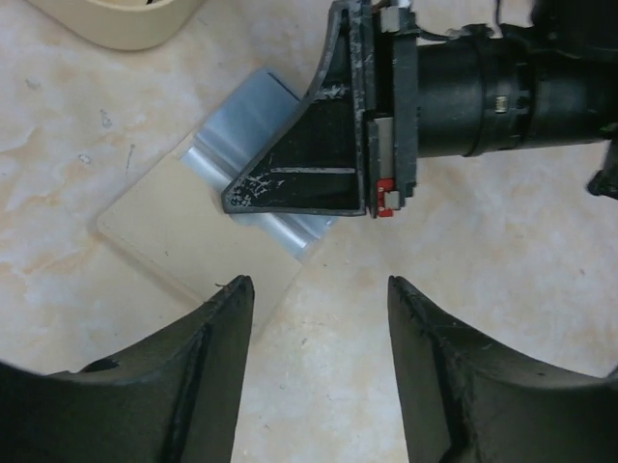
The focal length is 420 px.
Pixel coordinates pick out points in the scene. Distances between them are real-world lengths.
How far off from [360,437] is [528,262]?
7.78 inches

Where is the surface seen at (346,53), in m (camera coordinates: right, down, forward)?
(0.017, -0.081, 0.188)

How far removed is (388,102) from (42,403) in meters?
0.179

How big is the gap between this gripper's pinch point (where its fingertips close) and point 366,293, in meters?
0.130

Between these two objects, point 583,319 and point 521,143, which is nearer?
point 521,143

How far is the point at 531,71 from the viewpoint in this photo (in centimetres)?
18.5

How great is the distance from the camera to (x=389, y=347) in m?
0.271

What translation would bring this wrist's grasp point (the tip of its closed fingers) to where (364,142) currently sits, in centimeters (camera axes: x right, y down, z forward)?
(2.3, -6.2, 5.0)

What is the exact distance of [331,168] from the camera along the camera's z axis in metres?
0.218

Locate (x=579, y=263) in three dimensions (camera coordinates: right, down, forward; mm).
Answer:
(240, 29, 360)

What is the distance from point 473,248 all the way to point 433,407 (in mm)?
252

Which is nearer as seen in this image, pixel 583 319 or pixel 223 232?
pixel 223 232

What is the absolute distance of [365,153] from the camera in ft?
0.660

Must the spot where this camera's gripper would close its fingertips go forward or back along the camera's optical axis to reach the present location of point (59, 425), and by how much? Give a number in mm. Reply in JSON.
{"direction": "back", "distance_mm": 104}

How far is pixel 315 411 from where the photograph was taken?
244mm

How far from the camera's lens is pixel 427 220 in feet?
0.996

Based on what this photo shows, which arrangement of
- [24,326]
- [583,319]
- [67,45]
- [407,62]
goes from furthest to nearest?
1. [583,319]
2. [67,45]
3. [24,326]
4. [407,62]

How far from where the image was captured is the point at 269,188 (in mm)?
227

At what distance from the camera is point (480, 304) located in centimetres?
30.7

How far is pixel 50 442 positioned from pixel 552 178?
16.30 inches

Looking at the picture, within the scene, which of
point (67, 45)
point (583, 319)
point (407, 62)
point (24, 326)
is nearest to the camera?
point (407, 62)

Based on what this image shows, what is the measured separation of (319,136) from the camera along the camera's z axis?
8.41 inches

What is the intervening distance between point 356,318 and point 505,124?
0.142m

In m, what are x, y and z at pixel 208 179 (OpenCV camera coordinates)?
(-0.059, -0.030, 0.247)

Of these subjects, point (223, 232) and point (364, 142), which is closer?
point (364, 142)

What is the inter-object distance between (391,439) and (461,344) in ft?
0.663

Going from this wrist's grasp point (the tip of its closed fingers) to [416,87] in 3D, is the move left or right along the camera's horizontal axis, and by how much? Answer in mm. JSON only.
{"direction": "right", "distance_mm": 43}
